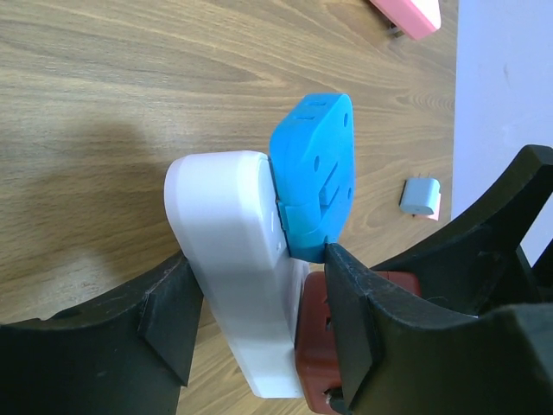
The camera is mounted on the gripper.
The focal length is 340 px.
- From the wrist camera view, how far is the white power strip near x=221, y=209 from the fingertips? I need it in mm. No need to be exact.
- 46 mm
- Give the distance from the end effector fingertips to the bright blue adapter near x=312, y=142. I need it in mm. No need to be exact.
- 53 mm
